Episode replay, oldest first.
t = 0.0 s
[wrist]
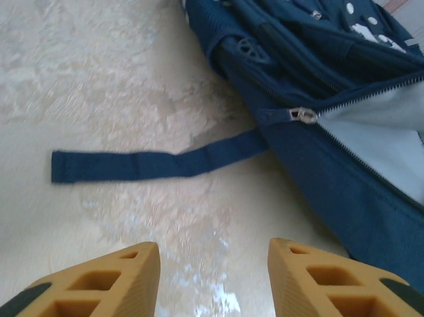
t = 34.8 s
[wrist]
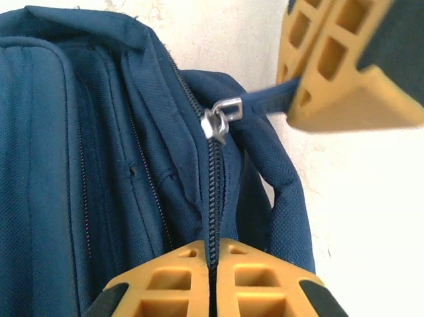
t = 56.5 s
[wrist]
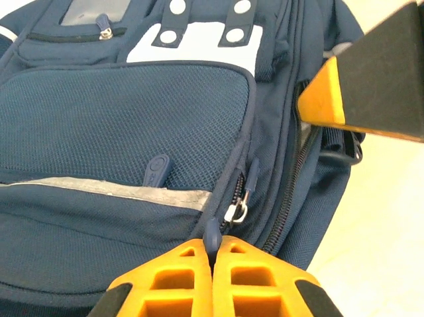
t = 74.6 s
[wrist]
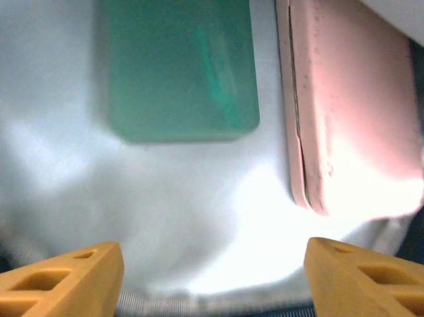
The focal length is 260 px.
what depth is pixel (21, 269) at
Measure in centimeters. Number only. 7.2
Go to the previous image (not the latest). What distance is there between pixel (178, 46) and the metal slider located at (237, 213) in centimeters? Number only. 14.7
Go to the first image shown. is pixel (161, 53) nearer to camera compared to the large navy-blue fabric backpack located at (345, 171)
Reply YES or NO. NO
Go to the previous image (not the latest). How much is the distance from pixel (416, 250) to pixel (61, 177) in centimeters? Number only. 26.0
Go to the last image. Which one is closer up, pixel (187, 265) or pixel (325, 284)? pixel (325, 284)
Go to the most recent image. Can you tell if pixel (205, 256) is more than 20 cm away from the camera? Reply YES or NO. NO
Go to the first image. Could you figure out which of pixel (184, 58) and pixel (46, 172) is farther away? pixel (184, 58)
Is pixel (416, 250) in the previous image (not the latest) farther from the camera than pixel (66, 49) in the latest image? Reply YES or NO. YES
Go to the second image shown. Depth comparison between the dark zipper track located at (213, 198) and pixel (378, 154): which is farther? pixel (378, 154)
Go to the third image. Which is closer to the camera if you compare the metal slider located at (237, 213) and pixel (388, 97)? pixel (388, 97)
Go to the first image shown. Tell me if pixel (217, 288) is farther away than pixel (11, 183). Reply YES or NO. YES
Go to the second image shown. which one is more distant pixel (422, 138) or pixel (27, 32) pixel (422, 138)
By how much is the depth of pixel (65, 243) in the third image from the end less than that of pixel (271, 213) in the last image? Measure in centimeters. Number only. 5.4
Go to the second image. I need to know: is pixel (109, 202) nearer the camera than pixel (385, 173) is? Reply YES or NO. YES
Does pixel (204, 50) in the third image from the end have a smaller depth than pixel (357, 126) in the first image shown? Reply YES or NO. NO
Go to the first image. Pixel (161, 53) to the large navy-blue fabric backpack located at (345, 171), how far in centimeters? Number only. 20.5
